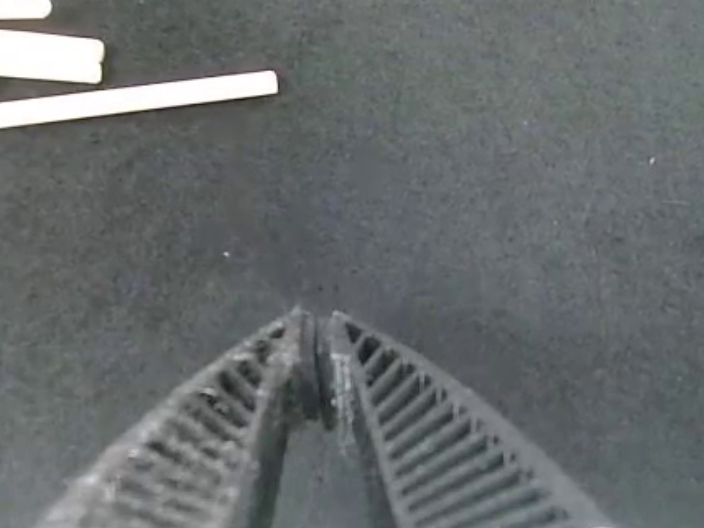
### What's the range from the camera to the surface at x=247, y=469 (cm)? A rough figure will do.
10 cm

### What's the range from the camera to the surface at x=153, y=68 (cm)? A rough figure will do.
18 cm

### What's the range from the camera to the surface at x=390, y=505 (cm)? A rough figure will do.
10 cm

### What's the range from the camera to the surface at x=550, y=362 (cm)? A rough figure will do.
18 cm

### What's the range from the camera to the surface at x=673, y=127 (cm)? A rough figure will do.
20 cm

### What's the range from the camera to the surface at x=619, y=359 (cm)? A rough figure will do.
18 cm

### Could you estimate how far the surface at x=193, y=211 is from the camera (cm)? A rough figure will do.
17 cm

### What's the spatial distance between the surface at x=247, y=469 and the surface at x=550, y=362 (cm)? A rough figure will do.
10 cm

